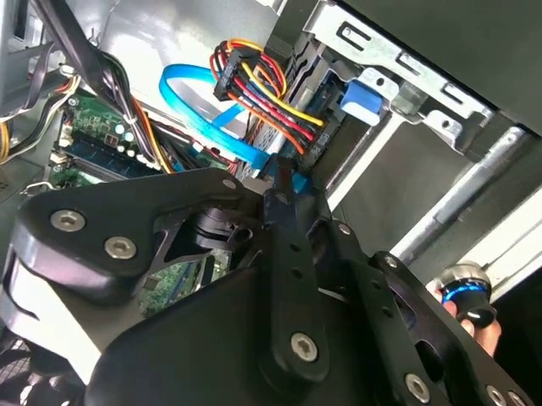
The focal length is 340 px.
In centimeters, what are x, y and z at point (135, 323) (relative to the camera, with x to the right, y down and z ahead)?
(-2.7, 2.4, 6.6)

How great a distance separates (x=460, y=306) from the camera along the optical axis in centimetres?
37.9

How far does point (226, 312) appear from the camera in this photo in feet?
0.233

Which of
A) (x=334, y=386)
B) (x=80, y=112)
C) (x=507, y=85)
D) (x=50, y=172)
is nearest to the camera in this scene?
(x=334, y=386)

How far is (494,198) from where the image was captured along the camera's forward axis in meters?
0.146

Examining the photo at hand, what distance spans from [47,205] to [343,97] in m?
0.116

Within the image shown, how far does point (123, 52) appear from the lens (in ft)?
0.912

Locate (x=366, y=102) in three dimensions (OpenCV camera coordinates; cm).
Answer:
(4.0, -4.1, 13.9)

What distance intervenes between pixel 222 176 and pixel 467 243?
12.3 cm

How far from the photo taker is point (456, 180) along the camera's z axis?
16.2cm

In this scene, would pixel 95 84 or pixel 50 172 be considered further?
pixel 50 172

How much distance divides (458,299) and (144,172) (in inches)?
14.47

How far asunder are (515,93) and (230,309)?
127 mm

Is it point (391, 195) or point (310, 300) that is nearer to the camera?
point (310, 300)

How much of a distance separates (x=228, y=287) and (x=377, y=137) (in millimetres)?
107

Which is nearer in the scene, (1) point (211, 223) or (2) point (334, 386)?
(2) point (334, 386)

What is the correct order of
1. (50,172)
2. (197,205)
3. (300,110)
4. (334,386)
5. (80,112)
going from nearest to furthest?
1. (334,386)
2. (197,205)
3. (300,110)
4. (80,112)
5. (50,172)

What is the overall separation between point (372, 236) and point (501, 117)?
4.80 inches

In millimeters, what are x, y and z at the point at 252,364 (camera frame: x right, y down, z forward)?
(-3, 31, 63)

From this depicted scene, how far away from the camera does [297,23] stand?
115 millimetres

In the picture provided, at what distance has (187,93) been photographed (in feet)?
0.969

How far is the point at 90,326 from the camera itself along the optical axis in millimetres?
61

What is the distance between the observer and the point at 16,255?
66 millimetres
